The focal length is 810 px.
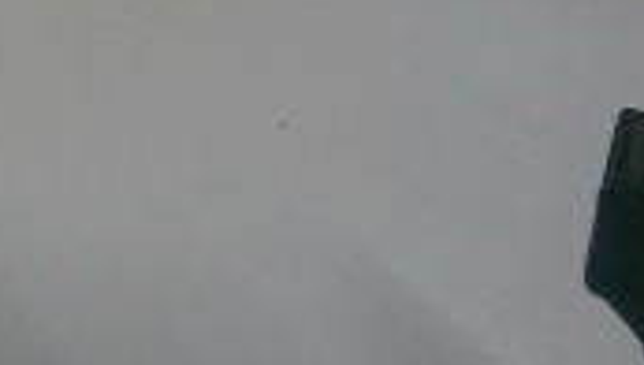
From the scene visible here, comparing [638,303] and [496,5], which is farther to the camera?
[496,5]

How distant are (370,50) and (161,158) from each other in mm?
81

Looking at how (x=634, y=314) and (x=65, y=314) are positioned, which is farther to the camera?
(x=65, y=314)

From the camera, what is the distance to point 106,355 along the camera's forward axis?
158 mm

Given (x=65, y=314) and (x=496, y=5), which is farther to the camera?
(x=496, y=5)

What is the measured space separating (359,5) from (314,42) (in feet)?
0.092

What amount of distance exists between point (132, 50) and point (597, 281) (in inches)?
6.30

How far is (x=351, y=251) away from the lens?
19.1 cm

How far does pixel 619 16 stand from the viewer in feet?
0.949

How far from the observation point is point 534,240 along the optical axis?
0.207 metres

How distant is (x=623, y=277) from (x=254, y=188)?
11.5 centimetres

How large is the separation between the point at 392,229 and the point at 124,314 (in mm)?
68

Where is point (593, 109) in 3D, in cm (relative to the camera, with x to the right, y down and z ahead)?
(7.6, -2.2, 24.9)

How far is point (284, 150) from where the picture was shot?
0.210m

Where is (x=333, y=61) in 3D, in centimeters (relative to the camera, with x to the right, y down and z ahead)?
(0.2, -3.6, 24.0)

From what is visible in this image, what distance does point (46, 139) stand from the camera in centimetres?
19.5

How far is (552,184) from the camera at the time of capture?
0.730 feet

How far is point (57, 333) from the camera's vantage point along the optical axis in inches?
6.25

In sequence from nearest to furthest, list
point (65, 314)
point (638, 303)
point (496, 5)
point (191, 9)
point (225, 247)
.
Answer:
point (638, 303), point (65, 314), point (225, 247), point (191, 9), point (496, 5)

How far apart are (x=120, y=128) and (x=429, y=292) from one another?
8.4 cm

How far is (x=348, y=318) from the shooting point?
0.584ft

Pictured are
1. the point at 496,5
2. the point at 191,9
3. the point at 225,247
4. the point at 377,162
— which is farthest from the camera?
the point at 496,5

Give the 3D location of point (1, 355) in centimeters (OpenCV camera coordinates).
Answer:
(-6.2, 3.4, 15.3)
